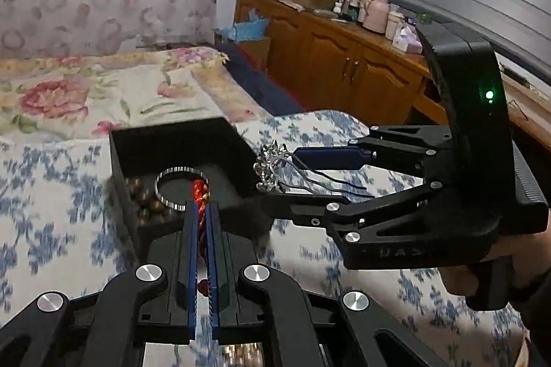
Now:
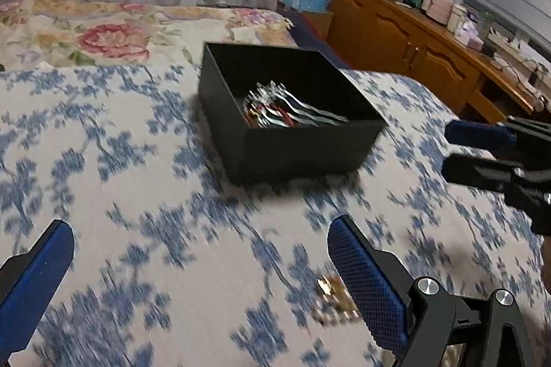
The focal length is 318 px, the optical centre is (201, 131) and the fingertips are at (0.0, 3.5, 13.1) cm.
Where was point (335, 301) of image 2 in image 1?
[240, 363]
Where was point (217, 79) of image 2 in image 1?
[118, 170]
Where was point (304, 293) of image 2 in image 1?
[211, 358]
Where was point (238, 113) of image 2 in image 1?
[130, 211]
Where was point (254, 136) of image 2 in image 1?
[146, 231]
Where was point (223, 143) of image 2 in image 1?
[130, 228]
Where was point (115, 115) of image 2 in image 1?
[40, 206]
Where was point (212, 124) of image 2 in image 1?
[122, 208]
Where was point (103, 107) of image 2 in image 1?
[29, 199]
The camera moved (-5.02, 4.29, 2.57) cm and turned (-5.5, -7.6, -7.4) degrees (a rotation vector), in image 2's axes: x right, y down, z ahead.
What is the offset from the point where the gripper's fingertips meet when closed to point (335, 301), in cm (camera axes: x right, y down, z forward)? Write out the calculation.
In image 1: (240, 363)
Lens distortion: too large to triangulate
Estimated depth ≈ 16.6 cm
Right of the camera ≈ 8.4 cm
Down from the camera ≈ 10.6 cm
Offset = (right, down, depth) - fingertips = (8.4, 10.6, 16.6) - (0.0, 3.5, 13.1) = (8.4, 7.1, 3.5) cm
If I closed now, would that point be between the fingertips? no
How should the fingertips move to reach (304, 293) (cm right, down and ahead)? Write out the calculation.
In image 1: (211, 358)
Lens distortion: too large to triangulate
Estimated depth ≈ 17.0 cm
Right of the camera ≈ 6.3 cm
Down from the camera ≈ 10.0 cm
Offset = (right, down, depth) - fingertips = (6.3, 10.0, 17.0) - (0.0, 3.5, 13.1) = (6.3, 6.5, 3.9) cm
If I closed now, would that point be between the fingertips? no
